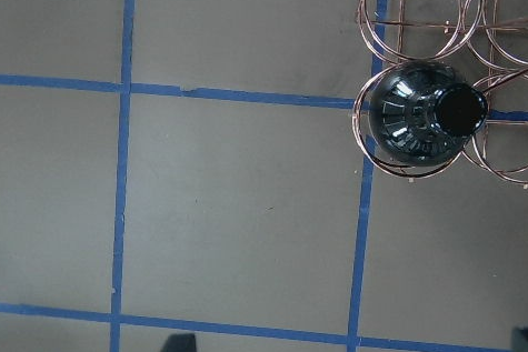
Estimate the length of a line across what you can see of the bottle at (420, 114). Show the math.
True size ≈ 6.8 cm
Endpoints: (388, 153), (457, 73)
Size in the image = sqrt((457 - 388)^2 + (153 - 73)^2) = 106 px
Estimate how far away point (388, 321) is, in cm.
51.7
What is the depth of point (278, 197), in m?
0.508
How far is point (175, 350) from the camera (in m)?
0.132
